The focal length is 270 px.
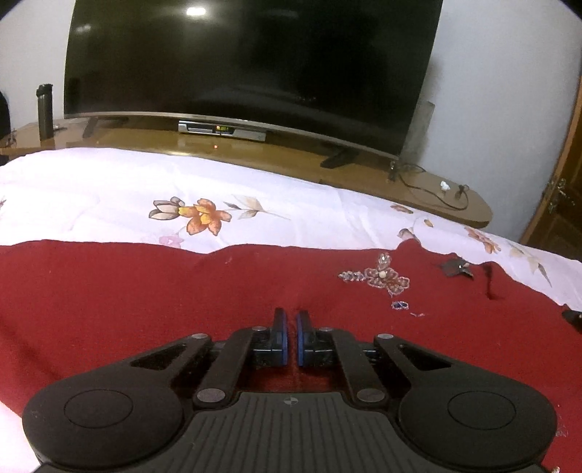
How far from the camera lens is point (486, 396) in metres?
0.049

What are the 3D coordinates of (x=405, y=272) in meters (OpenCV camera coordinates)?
(0.092, 0.019, 0.212)

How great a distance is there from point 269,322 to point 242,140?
2.398 feet

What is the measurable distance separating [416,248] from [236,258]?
17.2 cm

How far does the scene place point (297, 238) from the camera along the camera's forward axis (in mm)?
240

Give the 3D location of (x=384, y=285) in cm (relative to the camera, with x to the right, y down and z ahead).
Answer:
(6.8, 2.7, 19.5)

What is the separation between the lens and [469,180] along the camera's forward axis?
1043 millimetres

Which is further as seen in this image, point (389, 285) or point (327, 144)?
point (327, 144)

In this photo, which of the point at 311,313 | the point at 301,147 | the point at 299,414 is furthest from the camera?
the point at 301,147

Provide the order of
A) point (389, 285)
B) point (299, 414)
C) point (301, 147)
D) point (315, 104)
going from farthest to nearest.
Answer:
point (301, 147), point (315, 104), point (389, 285), point (299, 414)

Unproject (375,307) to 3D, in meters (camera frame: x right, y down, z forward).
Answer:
(0.055, 0.039, 0.176)

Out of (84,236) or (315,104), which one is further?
(315,104)

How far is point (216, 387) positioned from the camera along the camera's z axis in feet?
0.208

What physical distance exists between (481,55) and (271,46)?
900mm

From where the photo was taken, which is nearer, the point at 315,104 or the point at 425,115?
the point at 315,104

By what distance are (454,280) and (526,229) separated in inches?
57.36

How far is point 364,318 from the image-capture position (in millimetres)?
166

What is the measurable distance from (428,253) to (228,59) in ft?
2.385

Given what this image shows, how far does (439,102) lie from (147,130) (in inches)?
43.43

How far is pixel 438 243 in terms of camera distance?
11.61 inches

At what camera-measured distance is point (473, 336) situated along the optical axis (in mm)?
165

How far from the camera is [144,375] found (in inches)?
2.45

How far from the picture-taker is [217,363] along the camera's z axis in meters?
0.077
